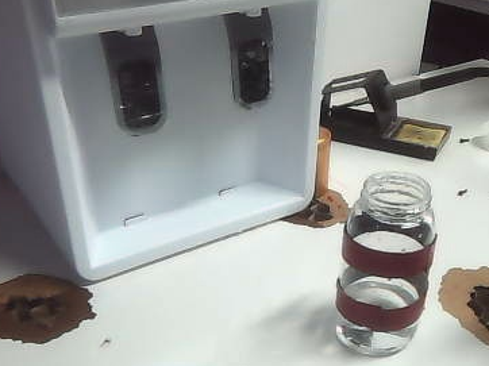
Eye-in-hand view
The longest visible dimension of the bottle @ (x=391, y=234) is 5.3 inches.
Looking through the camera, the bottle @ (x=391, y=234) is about 15.9 inches away.
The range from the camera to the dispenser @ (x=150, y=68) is 18.2 inches.
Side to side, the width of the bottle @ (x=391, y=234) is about 2.3 inches.
